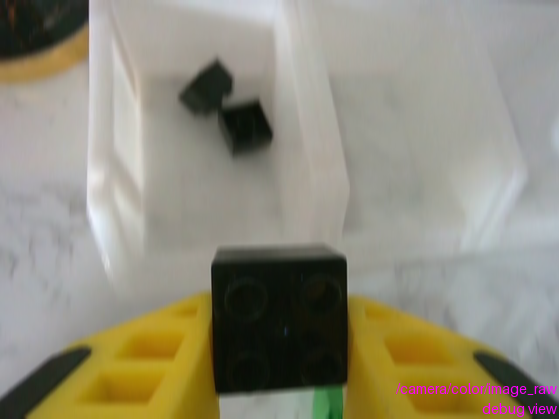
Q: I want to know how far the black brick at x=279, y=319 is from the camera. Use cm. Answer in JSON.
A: {"answer_cm": 8.1}
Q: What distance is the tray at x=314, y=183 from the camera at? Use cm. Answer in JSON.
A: {"answer_cm": 18.4}
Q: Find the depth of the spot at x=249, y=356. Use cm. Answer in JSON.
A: {"answer_cm": 7.9}
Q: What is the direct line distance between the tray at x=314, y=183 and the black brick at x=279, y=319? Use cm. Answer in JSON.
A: {"answer_cm": 11.3}
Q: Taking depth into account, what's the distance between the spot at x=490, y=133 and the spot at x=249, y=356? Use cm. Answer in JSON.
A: {"answer_cm": 21.5}
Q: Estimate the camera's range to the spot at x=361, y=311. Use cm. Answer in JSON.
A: {"answer_cm": 8.1}
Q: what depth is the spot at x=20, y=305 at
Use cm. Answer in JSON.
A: {"answer_cm": 21.0}
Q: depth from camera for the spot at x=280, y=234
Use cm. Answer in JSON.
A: {"answer_cm": 25.4}
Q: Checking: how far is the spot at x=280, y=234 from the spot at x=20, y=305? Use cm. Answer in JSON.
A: {"answer_cm": 17.3}
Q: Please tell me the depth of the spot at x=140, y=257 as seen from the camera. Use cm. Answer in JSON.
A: {"answer_cm": 18.9}
